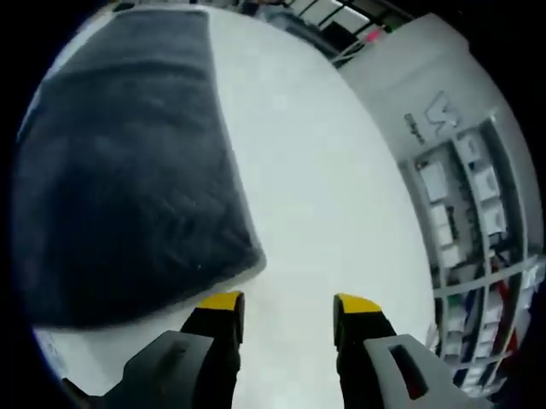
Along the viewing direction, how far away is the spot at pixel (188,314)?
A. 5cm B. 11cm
B
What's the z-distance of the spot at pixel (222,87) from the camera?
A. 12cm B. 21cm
B
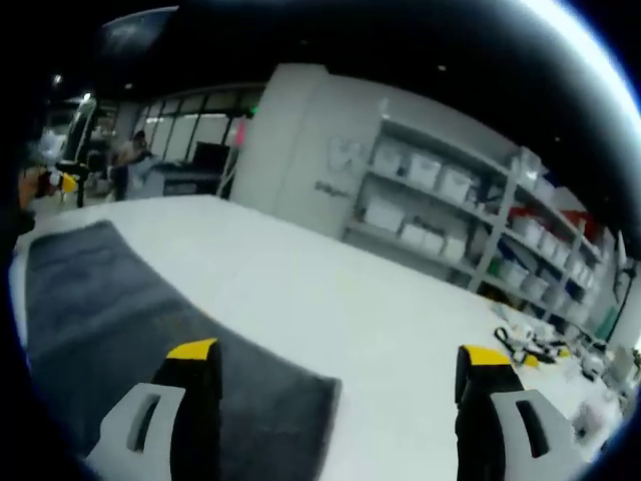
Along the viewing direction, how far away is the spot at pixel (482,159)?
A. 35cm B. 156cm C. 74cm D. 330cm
B
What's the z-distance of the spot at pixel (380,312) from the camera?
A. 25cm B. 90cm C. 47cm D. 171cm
C
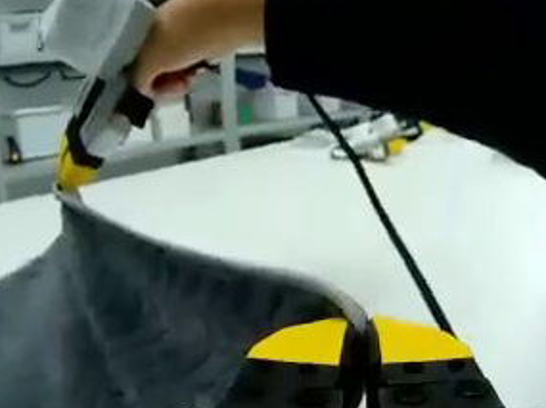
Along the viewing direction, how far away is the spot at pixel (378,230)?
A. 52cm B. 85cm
A
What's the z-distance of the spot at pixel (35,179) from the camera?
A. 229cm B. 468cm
A
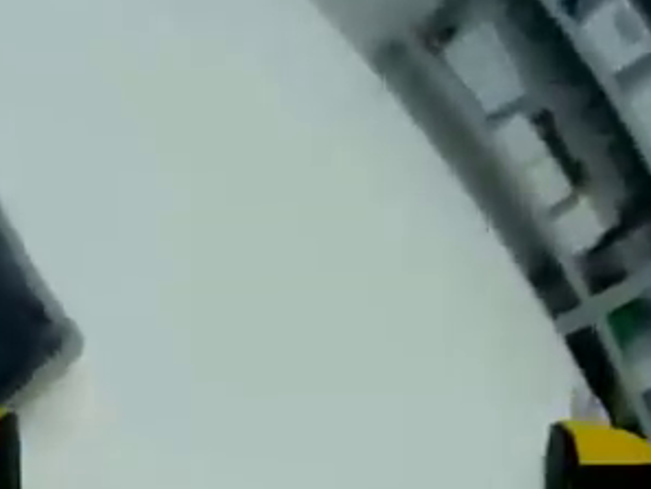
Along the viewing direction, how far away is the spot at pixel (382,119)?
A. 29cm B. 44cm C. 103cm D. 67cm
D
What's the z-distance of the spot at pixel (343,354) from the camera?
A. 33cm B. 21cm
A
